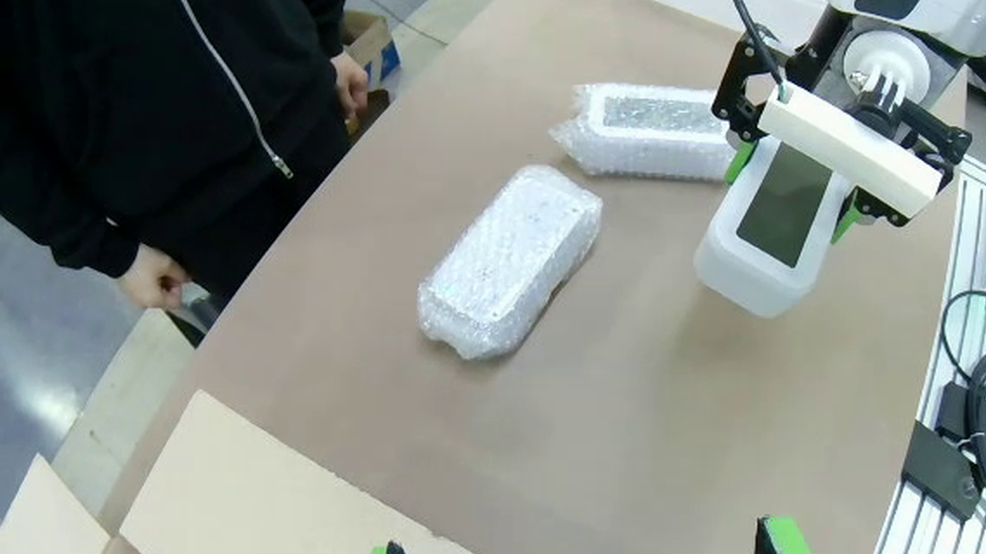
Prompt: Measure the width of the whitish bubble-wrapped block located at (482,300) from the image.
Response: Approx. 3.3 inches.

Prompt: What's the camera's distance to the whitish bubble-wrapped block located at (482,300)?
Response: Approx. 18.5 inches.

